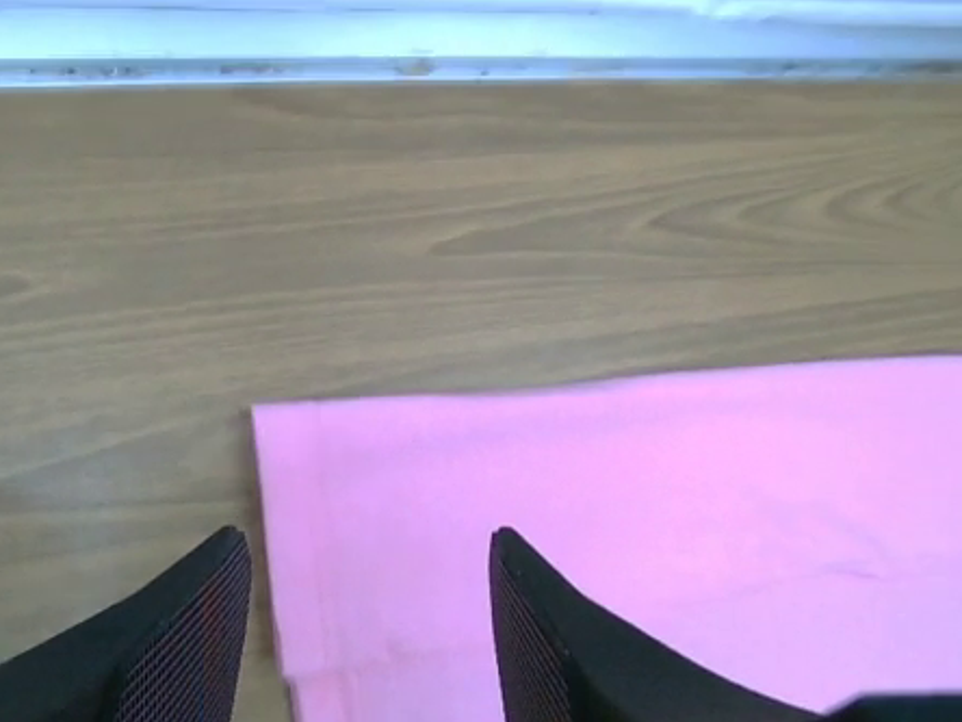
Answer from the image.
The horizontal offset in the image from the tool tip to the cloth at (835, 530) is 19.4cm right.
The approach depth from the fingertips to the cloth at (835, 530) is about 11.8cm.
